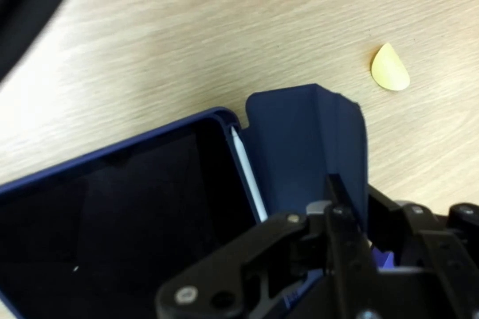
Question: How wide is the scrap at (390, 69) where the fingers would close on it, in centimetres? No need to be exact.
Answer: 4 cm

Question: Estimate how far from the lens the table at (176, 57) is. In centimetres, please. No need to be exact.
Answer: 24 cm

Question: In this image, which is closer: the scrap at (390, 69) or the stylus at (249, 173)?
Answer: the stylus

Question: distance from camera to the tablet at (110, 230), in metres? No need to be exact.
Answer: 0.25 m

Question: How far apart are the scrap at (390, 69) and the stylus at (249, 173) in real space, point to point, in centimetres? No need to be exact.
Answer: 18 cm

